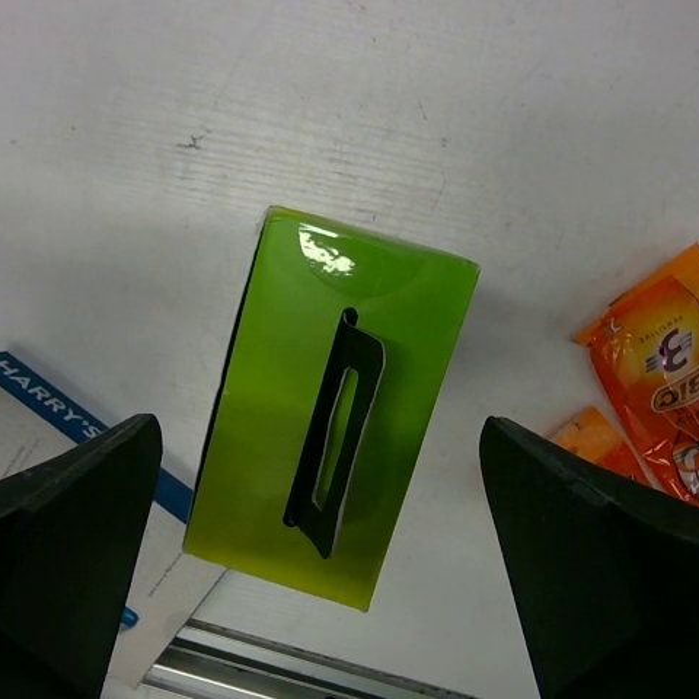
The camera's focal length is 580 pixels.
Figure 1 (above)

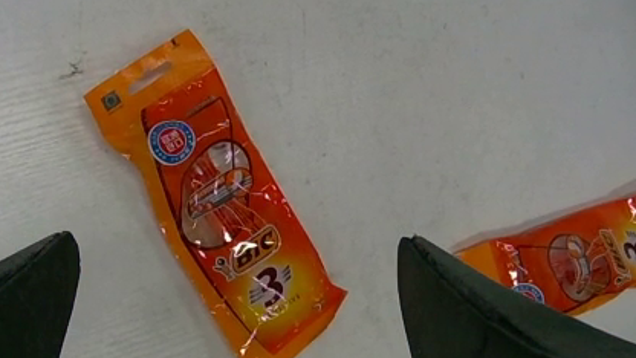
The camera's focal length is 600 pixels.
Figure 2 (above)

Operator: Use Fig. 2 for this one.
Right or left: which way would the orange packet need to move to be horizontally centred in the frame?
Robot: right
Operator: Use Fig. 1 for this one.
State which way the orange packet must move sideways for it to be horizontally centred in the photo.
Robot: left
